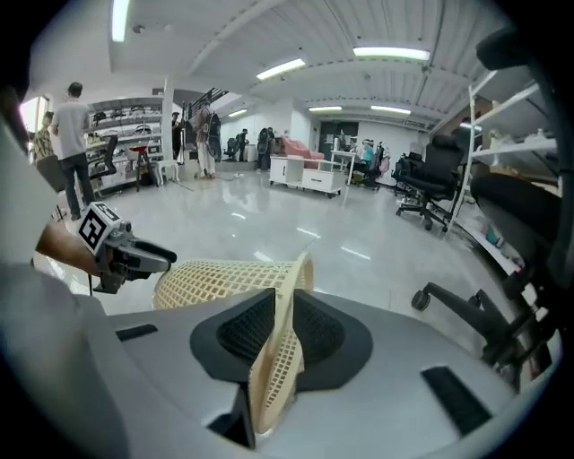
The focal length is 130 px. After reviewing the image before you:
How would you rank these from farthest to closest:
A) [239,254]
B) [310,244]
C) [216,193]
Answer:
[216,193]
[310,244]
[239,254]

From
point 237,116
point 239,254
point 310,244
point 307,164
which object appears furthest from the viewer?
point 237,116

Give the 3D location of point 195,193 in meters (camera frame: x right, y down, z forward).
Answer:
(-1.080, -0.373, 1.456)

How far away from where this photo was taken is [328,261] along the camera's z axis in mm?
563

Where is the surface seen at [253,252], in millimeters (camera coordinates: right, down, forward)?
(-138, 127, 580)

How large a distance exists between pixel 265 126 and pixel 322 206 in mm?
5116

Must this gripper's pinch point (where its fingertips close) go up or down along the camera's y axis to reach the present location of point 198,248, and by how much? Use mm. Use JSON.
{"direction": "down", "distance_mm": 63}

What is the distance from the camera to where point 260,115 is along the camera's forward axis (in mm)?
4571

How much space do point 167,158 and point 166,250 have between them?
145.73 inches

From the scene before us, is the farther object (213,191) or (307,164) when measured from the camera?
(307,164)

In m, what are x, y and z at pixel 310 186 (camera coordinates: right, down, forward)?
(0.327, -0.460, 1.633)

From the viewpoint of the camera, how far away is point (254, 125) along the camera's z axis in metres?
4.87

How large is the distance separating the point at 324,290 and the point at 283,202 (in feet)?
3.32

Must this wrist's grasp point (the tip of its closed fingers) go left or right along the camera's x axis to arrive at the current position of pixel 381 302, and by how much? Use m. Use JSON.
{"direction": "right", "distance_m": 0.341}

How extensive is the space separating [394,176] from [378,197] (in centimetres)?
340.8

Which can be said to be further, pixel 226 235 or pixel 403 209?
pixel 403 209

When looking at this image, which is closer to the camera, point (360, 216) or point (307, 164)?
point (360, 216)

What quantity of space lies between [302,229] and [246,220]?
0.37m

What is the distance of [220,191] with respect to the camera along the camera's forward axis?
5.127 feet

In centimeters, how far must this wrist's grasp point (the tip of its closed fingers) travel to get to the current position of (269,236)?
61.7

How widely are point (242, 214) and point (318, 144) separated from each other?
243.18 inches

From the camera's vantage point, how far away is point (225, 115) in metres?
5.14

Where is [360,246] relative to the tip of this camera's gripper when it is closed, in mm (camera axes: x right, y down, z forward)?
(422, 75, 573)

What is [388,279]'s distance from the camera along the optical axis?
462 mm

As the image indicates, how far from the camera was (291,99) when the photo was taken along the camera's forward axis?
12.448ft

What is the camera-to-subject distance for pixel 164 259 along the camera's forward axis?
19.9cm

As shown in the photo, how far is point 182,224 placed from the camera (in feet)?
2.44
